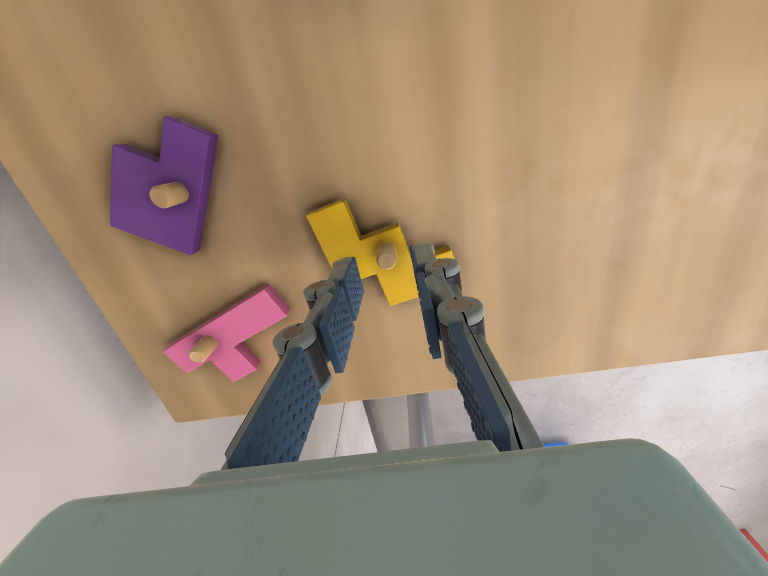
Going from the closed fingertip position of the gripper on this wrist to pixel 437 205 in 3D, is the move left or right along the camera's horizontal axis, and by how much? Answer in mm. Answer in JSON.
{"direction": "right", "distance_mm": 36}

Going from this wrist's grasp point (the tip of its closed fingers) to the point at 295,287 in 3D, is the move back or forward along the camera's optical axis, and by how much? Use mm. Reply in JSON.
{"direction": "forward", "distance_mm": 75}

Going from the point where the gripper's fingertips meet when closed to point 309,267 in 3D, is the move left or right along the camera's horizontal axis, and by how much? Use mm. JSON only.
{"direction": "left", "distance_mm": 56}

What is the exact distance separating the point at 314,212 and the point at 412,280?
0.267 ft

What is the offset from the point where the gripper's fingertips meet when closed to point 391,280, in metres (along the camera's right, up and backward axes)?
(0.005, 0.004, -0.057)

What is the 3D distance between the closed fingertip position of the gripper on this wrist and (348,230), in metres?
0.061

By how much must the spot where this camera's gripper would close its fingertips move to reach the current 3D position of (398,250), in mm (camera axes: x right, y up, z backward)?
(9, 24, -47)

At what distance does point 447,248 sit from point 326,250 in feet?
0.275

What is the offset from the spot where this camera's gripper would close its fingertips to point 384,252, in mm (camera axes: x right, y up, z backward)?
(0, 21, -29)

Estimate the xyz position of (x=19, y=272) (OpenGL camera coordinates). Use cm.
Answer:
(-28.1, 1.2, -24.5)

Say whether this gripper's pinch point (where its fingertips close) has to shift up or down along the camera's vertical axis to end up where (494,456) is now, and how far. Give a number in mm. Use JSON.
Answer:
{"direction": "down", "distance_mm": 24}

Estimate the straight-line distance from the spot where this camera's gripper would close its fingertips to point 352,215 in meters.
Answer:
0.071

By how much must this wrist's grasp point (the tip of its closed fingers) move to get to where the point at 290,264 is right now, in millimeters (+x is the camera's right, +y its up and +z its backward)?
(-70, 16, -67)

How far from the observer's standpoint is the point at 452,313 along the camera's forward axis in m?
0.107

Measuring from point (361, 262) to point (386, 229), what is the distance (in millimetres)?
29

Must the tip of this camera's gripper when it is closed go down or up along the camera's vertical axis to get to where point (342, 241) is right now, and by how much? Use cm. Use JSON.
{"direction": "up", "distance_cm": 3.0}

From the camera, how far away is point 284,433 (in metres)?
0.092

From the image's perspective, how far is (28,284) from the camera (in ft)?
0.820

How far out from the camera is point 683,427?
1.424m

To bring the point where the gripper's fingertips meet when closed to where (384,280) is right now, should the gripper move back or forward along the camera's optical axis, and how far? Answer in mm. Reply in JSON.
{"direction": "forward", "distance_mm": 57}
